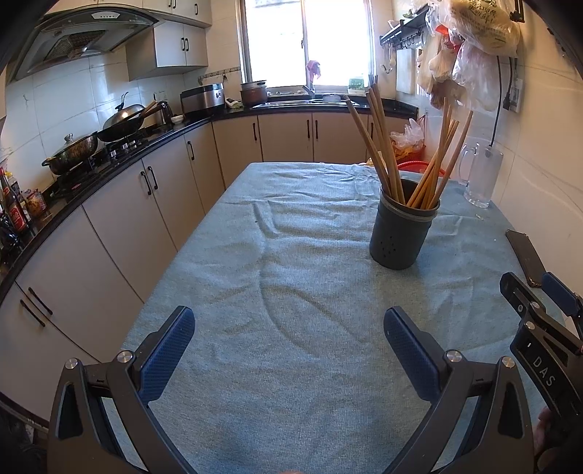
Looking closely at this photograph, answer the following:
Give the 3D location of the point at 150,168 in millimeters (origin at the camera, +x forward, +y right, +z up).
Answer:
(894, -675, 359)

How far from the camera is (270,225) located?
1.222ft

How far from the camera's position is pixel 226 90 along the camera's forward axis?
1652 mm

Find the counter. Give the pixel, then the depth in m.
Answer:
[291, 274], 0.291 m

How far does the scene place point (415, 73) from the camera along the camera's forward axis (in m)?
0.966

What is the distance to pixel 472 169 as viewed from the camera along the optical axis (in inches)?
15.54

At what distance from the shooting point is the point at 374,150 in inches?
9.47

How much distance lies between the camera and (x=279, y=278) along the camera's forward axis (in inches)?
11.24

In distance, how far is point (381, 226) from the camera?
0.267 meters

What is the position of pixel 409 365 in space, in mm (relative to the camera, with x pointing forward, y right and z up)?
(76, 51, -53)

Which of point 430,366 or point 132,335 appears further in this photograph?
point 132,335

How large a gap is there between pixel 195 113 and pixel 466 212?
1.690 metres

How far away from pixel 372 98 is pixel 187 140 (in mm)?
1266

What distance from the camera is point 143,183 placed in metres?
0.865

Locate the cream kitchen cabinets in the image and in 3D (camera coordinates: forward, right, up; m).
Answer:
[120, 226], at (0.757, -0.722, 0.070)

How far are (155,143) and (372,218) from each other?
42.26 inches

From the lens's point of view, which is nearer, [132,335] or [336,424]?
[336,424]

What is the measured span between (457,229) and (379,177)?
0.239 metres

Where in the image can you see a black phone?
(525, 257)

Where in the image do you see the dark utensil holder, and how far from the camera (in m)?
[400,233], 0.247 m

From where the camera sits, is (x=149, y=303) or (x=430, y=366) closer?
(x=430, y=366)

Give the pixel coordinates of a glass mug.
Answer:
(480, 175)
